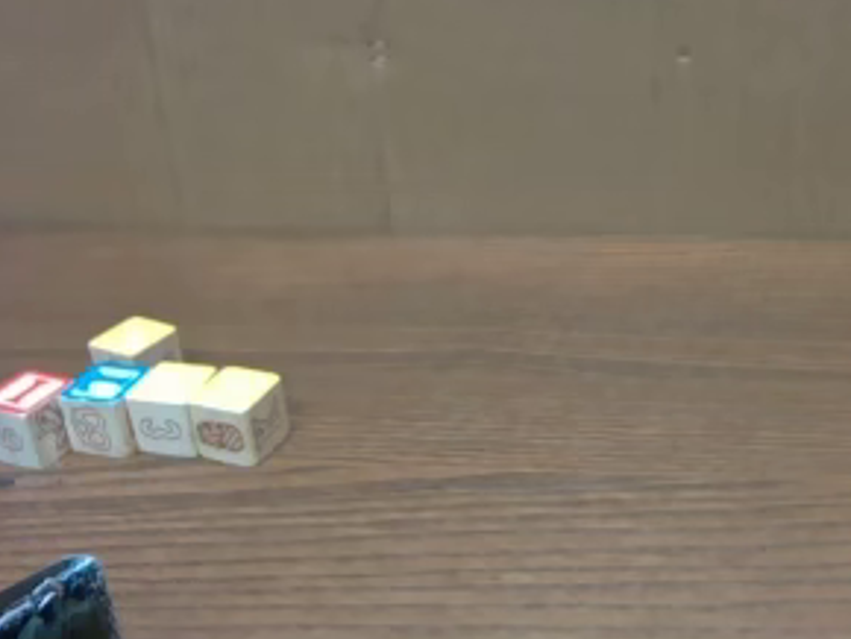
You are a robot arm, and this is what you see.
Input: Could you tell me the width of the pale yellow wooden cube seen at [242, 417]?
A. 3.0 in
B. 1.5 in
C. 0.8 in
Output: B
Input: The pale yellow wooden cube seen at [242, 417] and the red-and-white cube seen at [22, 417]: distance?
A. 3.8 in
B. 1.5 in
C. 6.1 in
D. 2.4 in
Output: A
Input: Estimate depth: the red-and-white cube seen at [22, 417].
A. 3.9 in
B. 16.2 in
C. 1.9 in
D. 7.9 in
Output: B
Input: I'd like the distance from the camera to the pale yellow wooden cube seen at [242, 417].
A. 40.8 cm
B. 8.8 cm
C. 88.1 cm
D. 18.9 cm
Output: A
